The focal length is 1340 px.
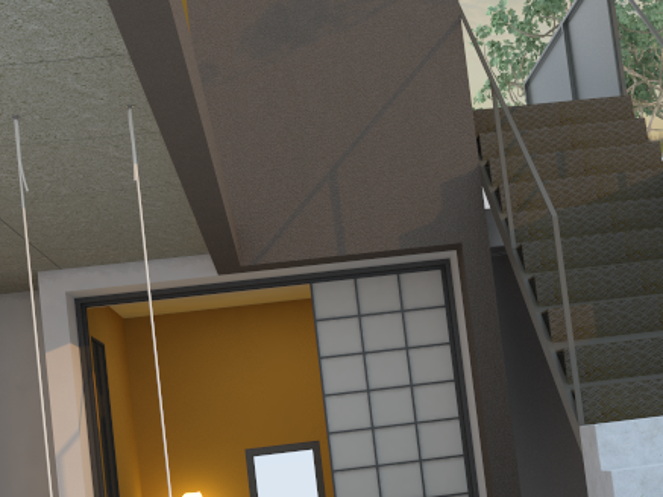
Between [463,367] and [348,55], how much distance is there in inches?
88.0

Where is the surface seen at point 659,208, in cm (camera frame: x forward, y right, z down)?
(789, 195, -24)

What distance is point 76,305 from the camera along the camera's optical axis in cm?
910

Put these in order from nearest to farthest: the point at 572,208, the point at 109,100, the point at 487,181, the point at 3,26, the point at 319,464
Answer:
1. the point at 3,26
2. the point at 109,100
3. the point at 572,208
4. the point at 487,181
5. the point at 319,464

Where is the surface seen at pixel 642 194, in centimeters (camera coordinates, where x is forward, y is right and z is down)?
(816, 191, -33)

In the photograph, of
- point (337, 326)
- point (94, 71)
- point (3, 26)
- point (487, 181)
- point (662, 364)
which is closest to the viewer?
point (3, 26)

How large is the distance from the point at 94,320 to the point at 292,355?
239 centimetres

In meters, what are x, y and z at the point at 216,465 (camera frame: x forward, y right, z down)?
(11.72, -1.01, 1.91)

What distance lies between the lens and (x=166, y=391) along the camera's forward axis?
1181 cm

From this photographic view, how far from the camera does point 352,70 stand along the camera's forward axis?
8713 millimetres

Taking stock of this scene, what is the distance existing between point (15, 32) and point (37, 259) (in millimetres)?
4260

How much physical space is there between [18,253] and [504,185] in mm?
2879

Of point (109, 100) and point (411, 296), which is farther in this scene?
point (411, 296)

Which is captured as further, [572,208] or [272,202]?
[272,202]

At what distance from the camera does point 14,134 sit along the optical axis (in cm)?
534

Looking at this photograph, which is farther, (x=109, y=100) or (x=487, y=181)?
(x=487, y=181)

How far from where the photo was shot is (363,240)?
8.54m

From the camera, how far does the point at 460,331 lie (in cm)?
907

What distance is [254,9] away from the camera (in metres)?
8.75

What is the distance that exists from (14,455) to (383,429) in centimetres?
257

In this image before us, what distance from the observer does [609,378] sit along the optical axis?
6727 mm

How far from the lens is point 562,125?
29.4ft

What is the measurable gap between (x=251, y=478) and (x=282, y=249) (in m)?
3.80
